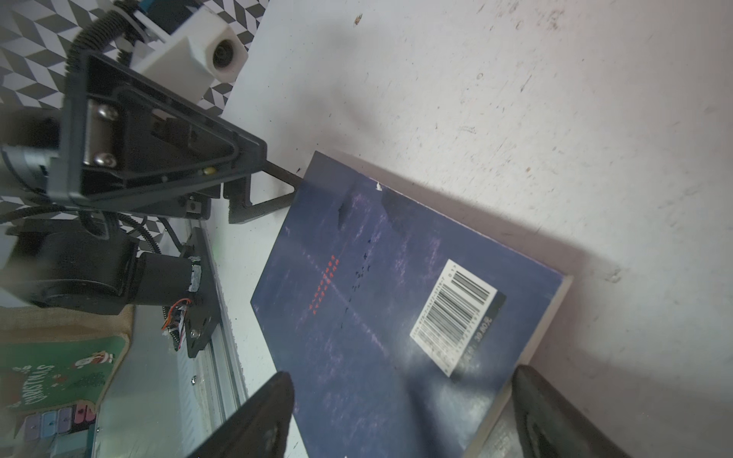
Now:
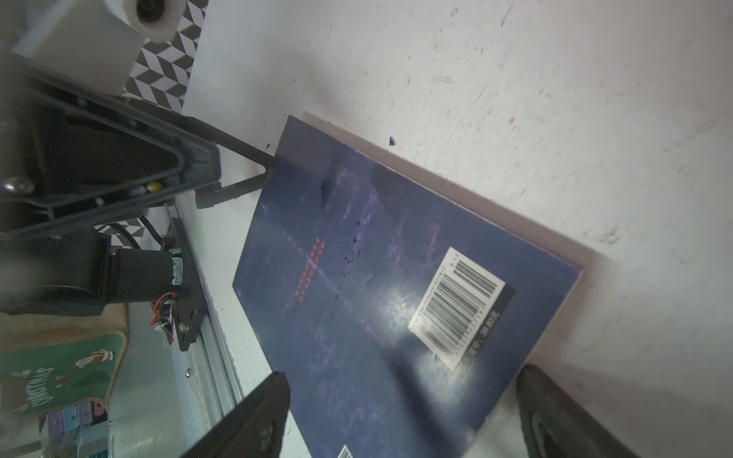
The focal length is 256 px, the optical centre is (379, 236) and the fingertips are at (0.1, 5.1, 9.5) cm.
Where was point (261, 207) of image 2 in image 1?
[285, 230]
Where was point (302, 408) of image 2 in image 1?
[307, 419]
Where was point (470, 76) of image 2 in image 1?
[492, 129]
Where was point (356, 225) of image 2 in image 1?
[367, 243]
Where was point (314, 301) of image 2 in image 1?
[325, 314]
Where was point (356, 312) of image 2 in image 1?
[363, 322]
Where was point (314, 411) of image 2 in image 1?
[318, 422]
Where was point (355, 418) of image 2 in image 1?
[357, 428]
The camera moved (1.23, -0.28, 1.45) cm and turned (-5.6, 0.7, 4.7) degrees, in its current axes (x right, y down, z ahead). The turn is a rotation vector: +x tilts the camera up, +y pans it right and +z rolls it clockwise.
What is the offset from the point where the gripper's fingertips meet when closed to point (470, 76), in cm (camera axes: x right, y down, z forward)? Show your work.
Same point in image 1: (492, 129)
Lens distortion: small, but non-square pixels can throw off triangulation
Depth by eye ~ 11.9 cm
Right of the camera ~ 4.2 cm
Down from the camera ~ -7.0 cm
From the fingertips = (right, down, depth) - fingertips = (4.2, -7.0, 11.9) - (0.1, 5.1, 9.5) = (4.1, -12.1, 2.4) cm
Between the fingers? no
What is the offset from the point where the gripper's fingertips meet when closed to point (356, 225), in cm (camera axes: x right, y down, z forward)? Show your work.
Same point in image 1: (367, 243)
Lens distortion: small
Without the rotation = (367, 243) rotated by (5.6, -0.7, -4.7) degrees = (363, 219)
Disparity in x = 363 - 356 = 7 px, too small to triangulate
Depth by eye ~ 13.9 cm
Right of the camera = (x - centre x) * depth / focal length = (356 - 379) * 13.9 / 256 = -1.2 cm
Down from the camera = (y - centre y) * depth / focal length = (225 - 236) * 13.9 / 256 = -0.6 cm
From the fingertips = (right, down, depth) - fingertips = (-1.2, -0.6, 13.9) - (0.1, 5.1, 9.5) = (-1.3, -5.7, 4.4) cm
Between the fingers? no
